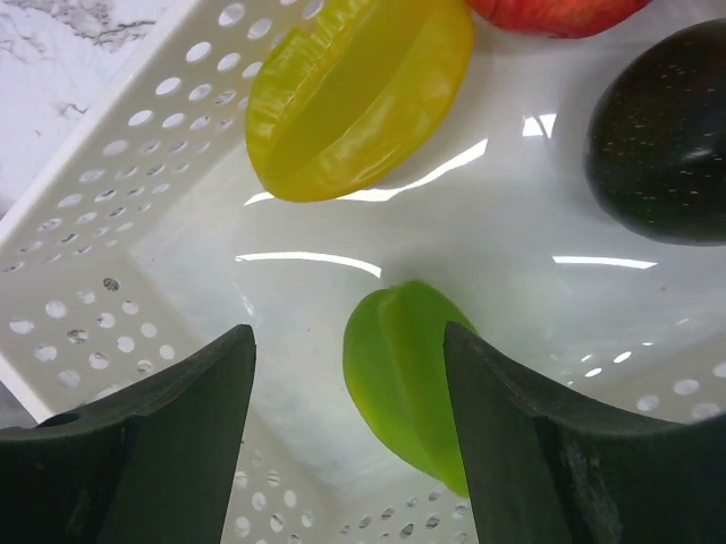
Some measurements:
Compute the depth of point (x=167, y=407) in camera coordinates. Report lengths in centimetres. Around 8.3 centimetres.
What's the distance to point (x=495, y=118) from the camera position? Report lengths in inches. Around 6.9 inches.
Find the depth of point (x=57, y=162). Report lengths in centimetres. Around 14.4 centimetres.
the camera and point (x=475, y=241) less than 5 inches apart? No.
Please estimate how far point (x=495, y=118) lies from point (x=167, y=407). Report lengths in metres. Around 0.155 metres.
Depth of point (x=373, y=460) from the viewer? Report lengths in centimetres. Around 24.6 centimetres.
